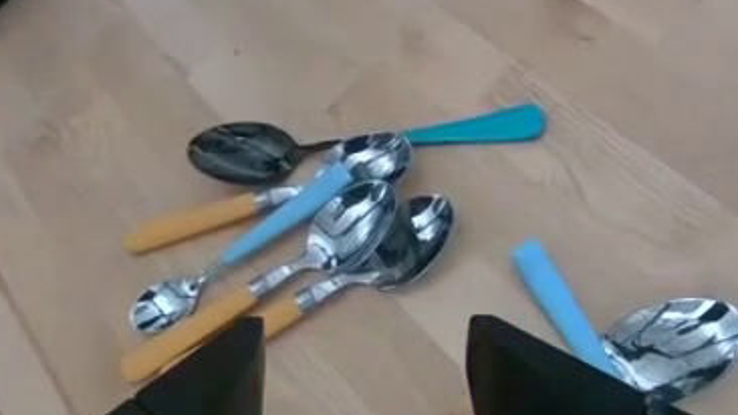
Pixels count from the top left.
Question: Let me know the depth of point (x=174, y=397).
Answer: Approx. 7.1 cm

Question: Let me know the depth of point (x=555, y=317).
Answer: Approx. 31.2 cm

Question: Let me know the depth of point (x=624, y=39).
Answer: Approx. 35.9 cm

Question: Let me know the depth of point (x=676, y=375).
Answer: Approx. 28.0 cm

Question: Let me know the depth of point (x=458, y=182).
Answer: Approx. 35.8 cm

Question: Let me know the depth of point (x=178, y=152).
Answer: Approx. 41.8 cm

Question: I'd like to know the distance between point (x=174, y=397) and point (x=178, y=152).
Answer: Approx. 36.7 cm

